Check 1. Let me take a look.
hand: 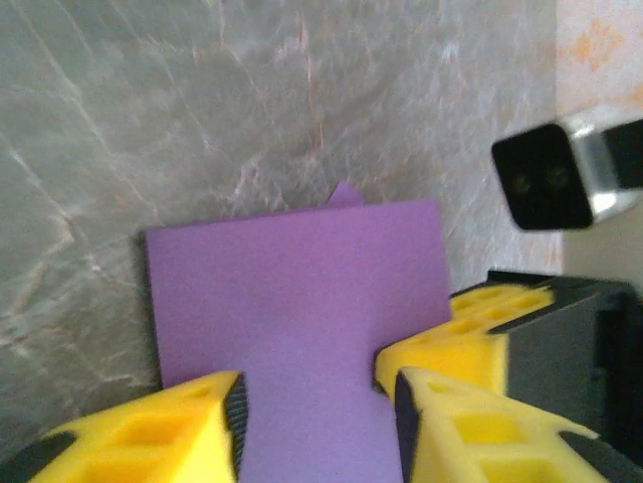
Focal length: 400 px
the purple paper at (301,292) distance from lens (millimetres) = 110
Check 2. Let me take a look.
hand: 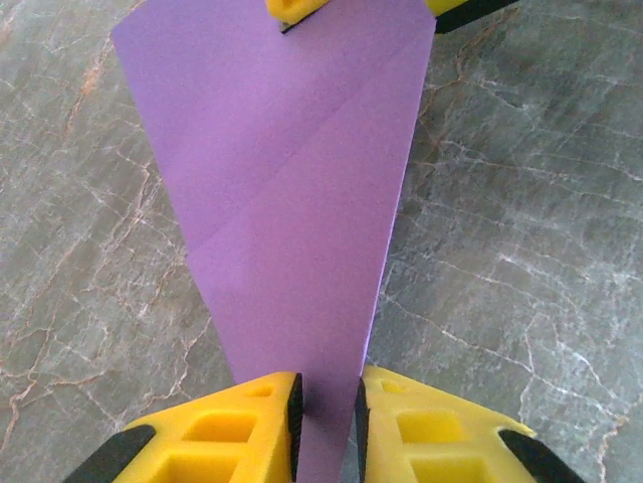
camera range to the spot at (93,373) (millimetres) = 147
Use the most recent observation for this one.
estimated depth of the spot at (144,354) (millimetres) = 142
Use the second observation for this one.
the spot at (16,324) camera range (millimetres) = 167
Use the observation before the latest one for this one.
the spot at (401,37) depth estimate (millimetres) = 171
